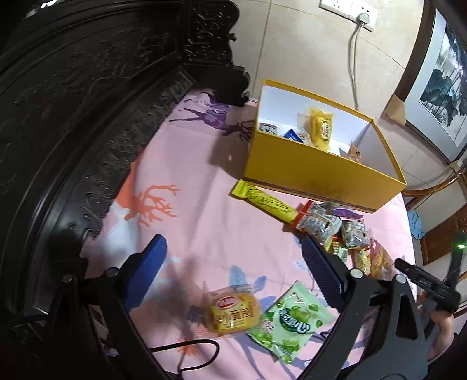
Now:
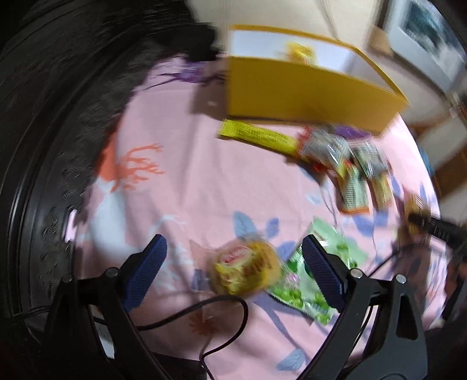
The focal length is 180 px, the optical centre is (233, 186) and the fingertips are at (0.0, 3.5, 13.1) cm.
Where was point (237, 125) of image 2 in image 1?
[248, 188]
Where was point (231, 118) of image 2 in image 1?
[245, 179]
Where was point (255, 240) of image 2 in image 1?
[244, 292]
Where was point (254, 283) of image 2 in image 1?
[238, 325]
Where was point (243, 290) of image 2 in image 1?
[229, 329]
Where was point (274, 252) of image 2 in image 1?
[257, 304]
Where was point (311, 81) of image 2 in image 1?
[322, 164]
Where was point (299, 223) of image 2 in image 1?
[283, 283]
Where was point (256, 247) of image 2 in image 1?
[244, 299]
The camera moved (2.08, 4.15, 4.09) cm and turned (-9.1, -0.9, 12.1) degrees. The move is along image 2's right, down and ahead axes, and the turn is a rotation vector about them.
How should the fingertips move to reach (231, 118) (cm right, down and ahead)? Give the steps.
Same point in image 1: (245, 179)
Lens distortion: too large to triangulate
Estimated depth ≈ 27.7 cm
Right of the camera ≈ -0.2 cm
Down from the camera ≈ -11.0 cm
Offset = (right, down, depth) − fingertips = (-0.2, -11.0, 27.7) − (0.0, 3.5, 13.1) = (-0.2, -14.5, 14.6) cm
Would the fingertips close on that exact spot? no
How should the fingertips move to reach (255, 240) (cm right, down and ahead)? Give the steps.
Same point in image 1: (244, 292)
Lens distortion: too large to triangulate
Estimated depth ≈ 20.1 cm
Right of the camera ≈ 2.6 cm
Down from the camera ≈ 6.3 cm
Offset = (right, down, depth) − fingertips = (2.6, 6.3, 20.1) − (0.0, 3.5, 13.1) = (2.6, 2.8, 7.0) cm
Would the fingertips close on that exact spot? no
